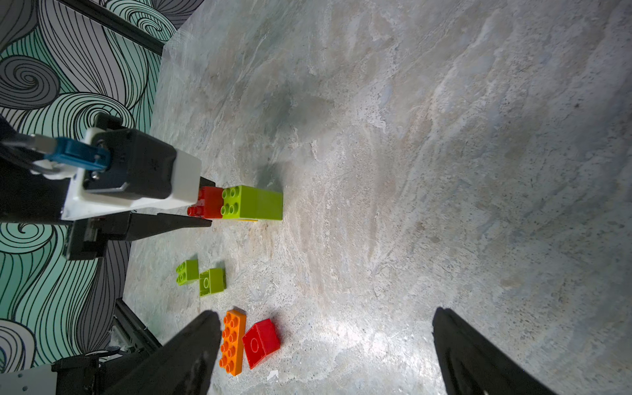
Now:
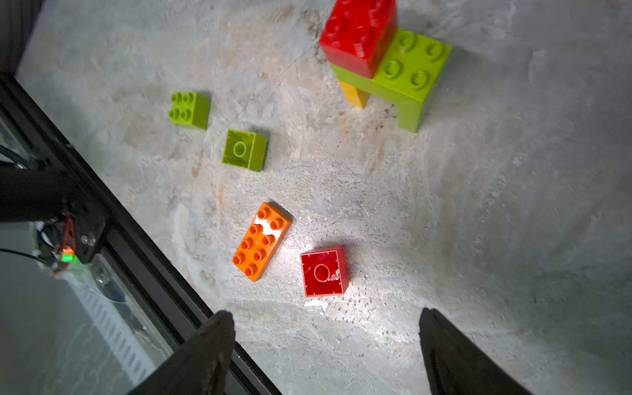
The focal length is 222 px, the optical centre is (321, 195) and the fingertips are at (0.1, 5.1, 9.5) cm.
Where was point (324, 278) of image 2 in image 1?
[256, 349]
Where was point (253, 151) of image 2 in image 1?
[211, 280]
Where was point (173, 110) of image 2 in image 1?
[178, 276]
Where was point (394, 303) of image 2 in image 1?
[309, 347]
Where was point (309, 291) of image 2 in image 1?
[251, 364]
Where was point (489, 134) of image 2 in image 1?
[311, 198]
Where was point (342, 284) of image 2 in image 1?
[265, 347]
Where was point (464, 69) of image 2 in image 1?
[289, 171]
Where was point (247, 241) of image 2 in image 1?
[224, 344]
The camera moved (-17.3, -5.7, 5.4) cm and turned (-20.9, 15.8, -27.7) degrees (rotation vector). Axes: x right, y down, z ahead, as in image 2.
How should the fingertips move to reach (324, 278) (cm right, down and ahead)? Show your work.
In image 1: (256, 349)
Lens distortion: small
With the camera's turn undone = (256, 349) rotated by (20.9, -15.8, 27.7) degrees = (149, 207)
Shift in x = 149 - 324 = -175 px
Pixels from centre = 149 - 321 = -172 px
Depth = (focal length * move right - pixels from centre * move ahead) / shift = (222 * (-17.3) - (-172) * 5.4) / (-175) = (-3840.6 - (-928.8)) / (-175) = -2911.8 / (-175) = 16.6 cm
Right of the camera ≈ 0.2 cm
Down from the camera ≈ 5.8 cm
Offset = (right, down, depth) - fingertips = (0.2, 5.8, 16.6) - (0.1, 5.1, 9.5) = (0.1, 0.7, 7.1) cm
Would the fingertips close on that exact spot? no
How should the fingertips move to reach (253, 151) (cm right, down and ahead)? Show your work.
In image 1: (211, 280)
Lens distortion: small
With the camera's turn undone = (211, 280) rotated by (20.9, -15.8, 27.7) degrees = (113, 119)
Shift in x = 113 - 253 = -140 px
Pixels from centre = 113 - 321 = -208 px
Depth = (focal length * move right - pixels from centre * move ahead) / shift = (222 * (-17.3) - (-208) * 5.4) / (-140) = (-3840.6 - (-1123.2)) / (-140) = -2717.4 / (-140) = 19.4 cm
Right of the camera ≈ -5.9 cm
Down from the camera ≈ -3.6 cm
Offset = (right, down, depth) - fingertips = (-5.9, -3.6, 19.4) - (0.1, 5.1, 9.5) = (-6.0, -8.7, 9.9) cm
Would the fingertips close on that exact spot? no
